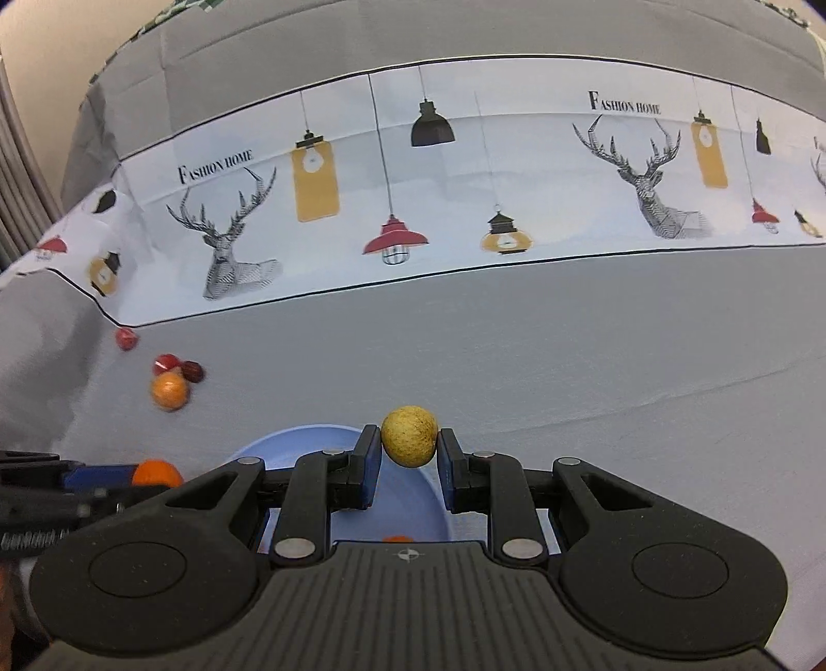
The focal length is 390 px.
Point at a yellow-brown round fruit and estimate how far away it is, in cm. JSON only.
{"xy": [410, 436], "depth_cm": 14.6}
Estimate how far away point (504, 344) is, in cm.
34.7
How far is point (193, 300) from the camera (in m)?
0.483
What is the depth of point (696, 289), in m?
0.350
